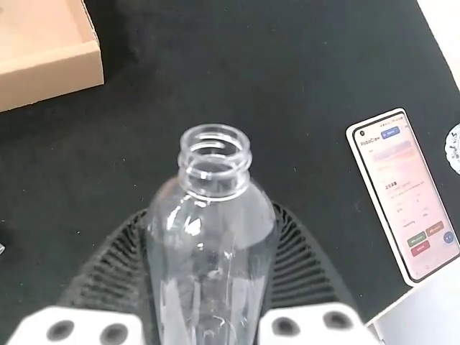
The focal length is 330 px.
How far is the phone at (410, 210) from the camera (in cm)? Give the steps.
Physical size ~ 15.5 cm
Edge pixels: (373, 117), (435, 271)
Apparent size = sqrt((435 - 373)**2 + (271 - 117)**2) = 166 px
Depth = focal length * physical size / apparent size = 330 * 15.5 / 166 = 30.8 cm
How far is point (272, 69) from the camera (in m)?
0.29
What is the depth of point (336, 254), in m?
0.28
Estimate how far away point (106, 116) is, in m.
0.25
